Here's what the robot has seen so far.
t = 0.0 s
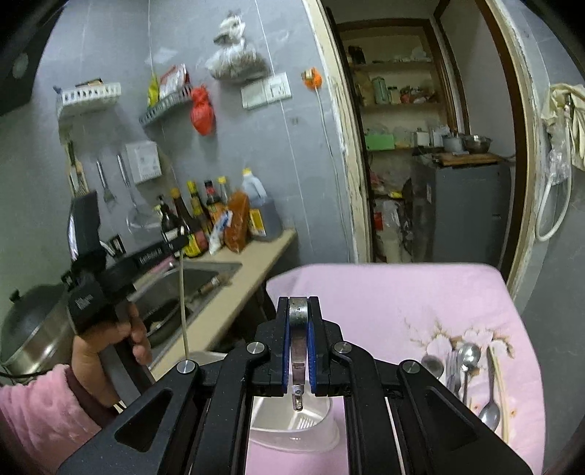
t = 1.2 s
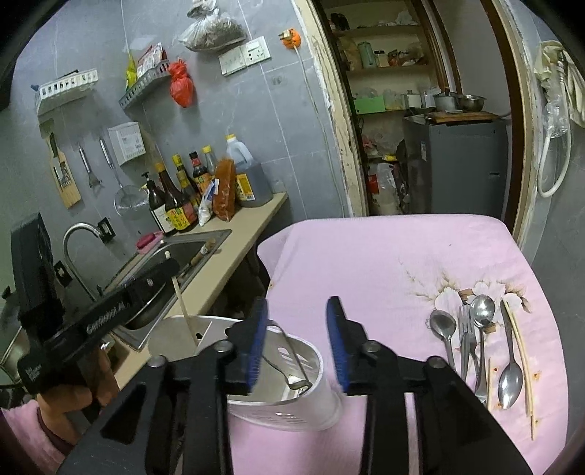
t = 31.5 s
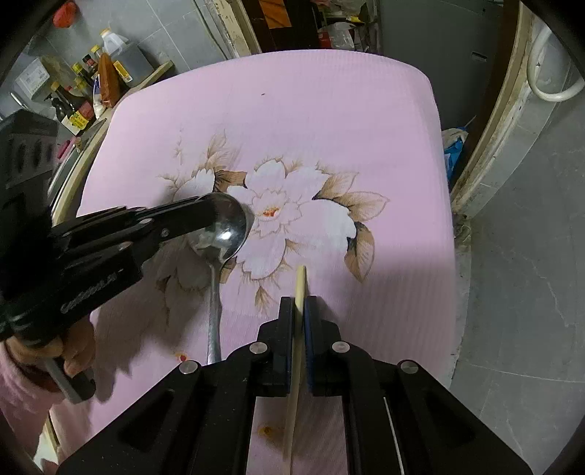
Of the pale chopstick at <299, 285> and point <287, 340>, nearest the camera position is point <287, 340>.
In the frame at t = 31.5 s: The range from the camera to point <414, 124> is 13.8cm.
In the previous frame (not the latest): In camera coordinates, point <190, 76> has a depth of 57.6cm.
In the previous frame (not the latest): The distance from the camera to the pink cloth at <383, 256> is 37.8cm.
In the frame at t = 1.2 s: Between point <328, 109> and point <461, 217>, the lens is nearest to point <461, 217>.
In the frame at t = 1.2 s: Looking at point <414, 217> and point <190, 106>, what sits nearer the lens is point <414, 217>.
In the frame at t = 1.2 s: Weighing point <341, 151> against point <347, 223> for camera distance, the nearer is point <347, 223>.
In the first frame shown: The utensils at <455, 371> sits 23.7cm from the camera.
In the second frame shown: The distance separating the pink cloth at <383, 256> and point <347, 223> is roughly 10.7cm.
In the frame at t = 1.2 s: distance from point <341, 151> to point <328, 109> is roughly 13.8cm
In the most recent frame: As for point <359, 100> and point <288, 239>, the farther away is point <359, 100>.
